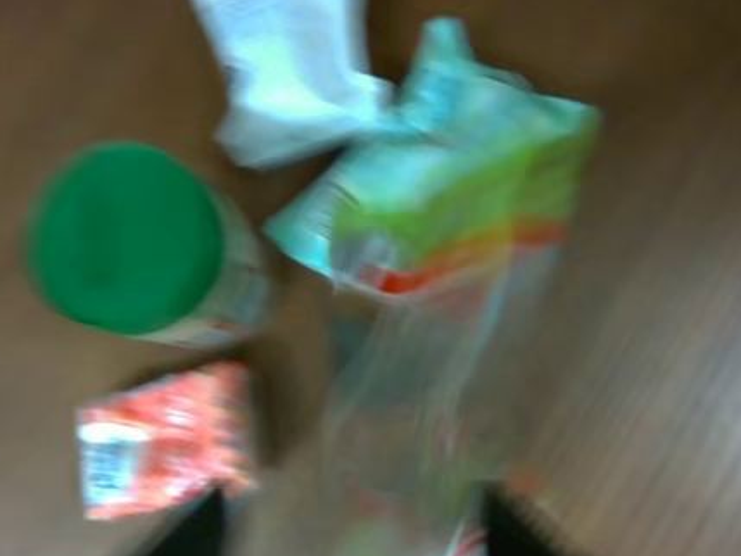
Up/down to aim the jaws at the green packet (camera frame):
Up
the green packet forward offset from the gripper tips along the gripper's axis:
170 millimetres
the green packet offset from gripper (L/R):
Right by 41 millimetres
